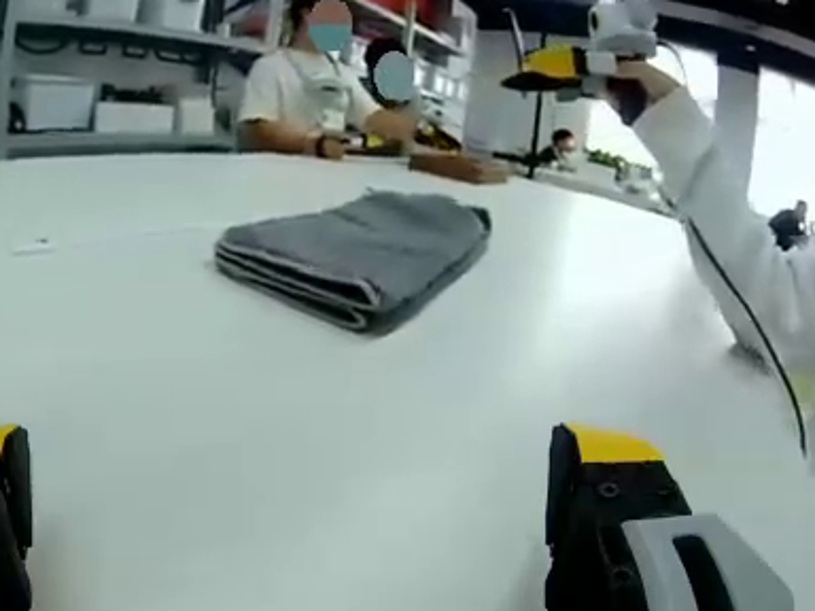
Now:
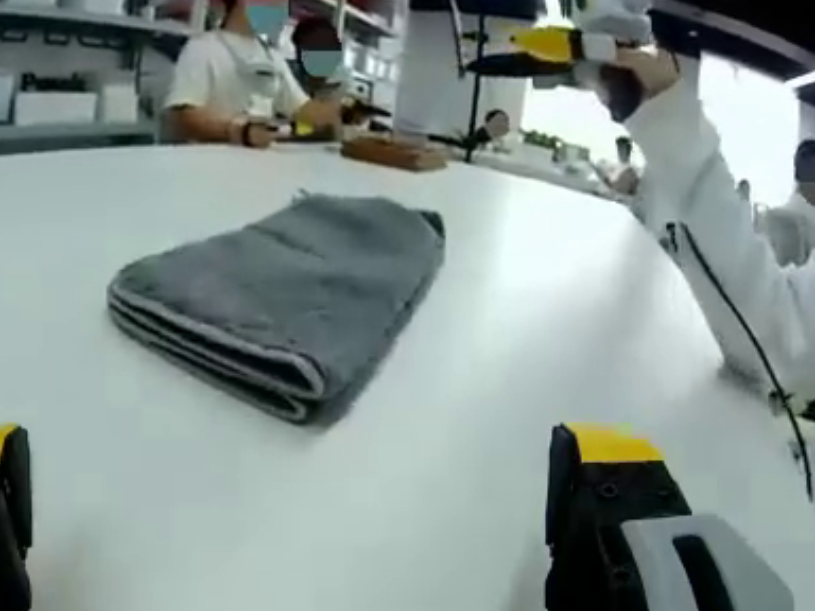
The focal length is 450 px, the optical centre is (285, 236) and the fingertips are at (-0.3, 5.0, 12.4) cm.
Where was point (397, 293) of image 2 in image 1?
[442, 257]
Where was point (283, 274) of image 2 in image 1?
[352, 240]
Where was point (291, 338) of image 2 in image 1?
[356, 270]
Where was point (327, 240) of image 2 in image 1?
[388, 221]
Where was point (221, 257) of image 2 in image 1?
[303, 228]
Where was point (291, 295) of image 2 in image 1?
[358, 251]
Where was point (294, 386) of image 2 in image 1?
[356, 301]
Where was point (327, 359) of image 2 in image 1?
[384, 285]
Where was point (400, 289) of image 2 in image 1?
[444, 255]
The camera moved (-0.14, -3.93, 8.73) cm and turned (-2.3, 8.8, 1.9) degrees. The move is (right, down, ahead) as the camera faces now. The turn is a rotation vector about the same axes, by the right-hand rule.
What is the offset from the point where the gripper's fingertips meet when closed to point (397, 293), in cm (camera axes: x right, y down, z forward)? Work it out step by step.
In image 1: (442, 257)
Lens distortion: small
Corrected for the turn = (442, 257) rotated by (2.3, -8.8, -1.9) degrees = (368, 235)
Shift in y = 235 - 293 = -58 px
Pixels from centre = 235 - 236 = -1 px
Depth = (focal length * move down - pixels from centre * move ahead) / shift = (450 * (-3.93) - (-1) * 8.73) / (-58) = (-1768.5 - (-8.73)) / (-58) = -1759.77 / (-58) = 30.3 cm
Right of the camera: about 7.8 cm
Down from the camera: about 4.0 cm
Offset = (right, down, depth) - fingertips = (7.8, 4.0, 30.3) - (-0.3, 5.0, 12.4) = (8.1, -1.0, 17.9) cm
If I closed now, would that point be between the fingertips? no
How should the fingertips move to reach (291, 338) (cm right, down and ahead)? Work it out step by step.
In image 1: (356, 270)
Lens distortion: small
Corrected for the turn = (356, 270) rotated by (2.3, -8.8, -1.9) degrees = (287, 250)
Shift in y = 250 - 338 = -88 px
Pixels from centre = 250 - 236 = 14 px
Depth = (focal length * move down - pixels from centre * move ahead) / shift = (450 * (-3.93) - 14 * 8.73) / (-88) = (-1768.5 - 122.22) / (-88) = -1890.72 / (-88) = 21.5 cm
Right of the camera = (x - centre x) * depth / focal length = (291 - 285) * 21.5 / 450 = 0.3 cm
Down from the camera = (y - centre y) * depth / focal length = (338 - 236) * 21.5 / 450 = 4.9 cm
Offset = (right, down, depth) - fingertips = (0.3, 4.9, 21.5) - (-0.3, 5.0, 12.4) = (0.6, -0.1, 9.1) cm
If I closed now, would that point be between the fingertips? no
